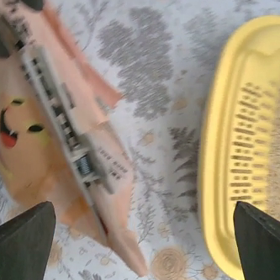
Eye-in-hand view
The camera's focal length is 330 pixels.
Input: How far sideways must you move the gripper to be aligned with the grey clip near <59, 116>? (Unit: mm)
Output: Maybe 54 mm left.
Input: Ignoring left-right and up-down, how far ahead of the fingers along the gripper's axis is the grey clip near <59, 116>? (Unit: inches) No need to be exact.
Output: 3 in.
